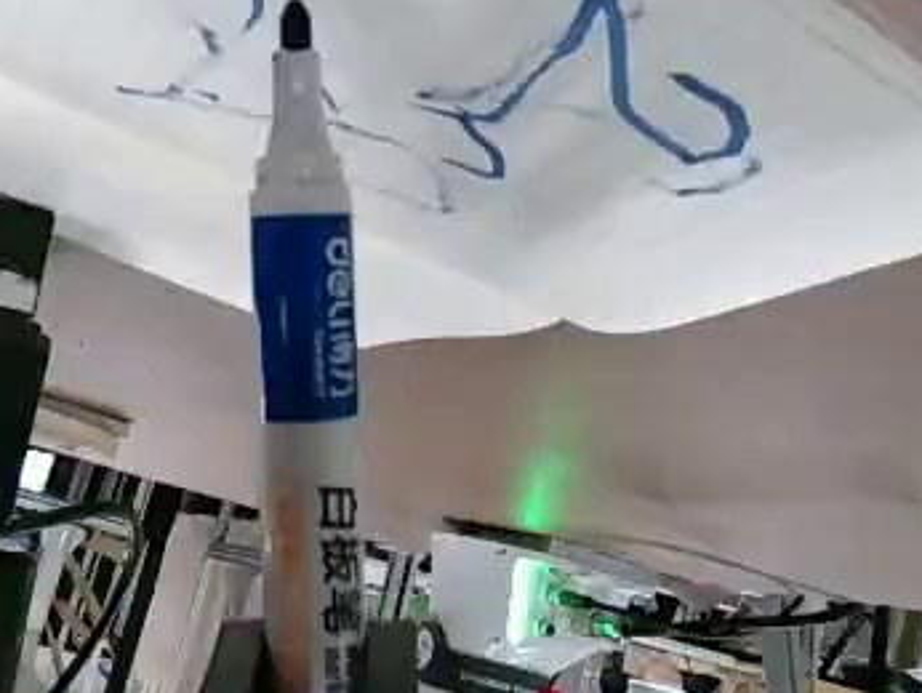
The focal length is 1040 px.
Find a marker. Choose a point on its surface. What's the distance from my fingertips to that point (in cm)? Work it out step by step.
Where the fingertips would meet: pixel (325, 662), depth: about 15.6 cm
Marker: pixel (299, 209), depth: about 13.3 cm
Ahead = object depth - fingertip depth = 13.3 - 15.6 = -2.3 cm
Right of the fingertips: about -0.2 cm
Down from the fingertips: about -6.6 cm
Straight-line distance = sqrt(ahead^2 + right^2 + down^2) = sqrt((-2.3)^2 + (-0.2)^2 + (-6.6)^2) = 7.0 cm
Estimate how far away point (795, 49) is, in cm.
15.0
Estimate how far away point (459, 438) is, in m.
0.57
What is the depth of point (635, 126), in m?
0.18
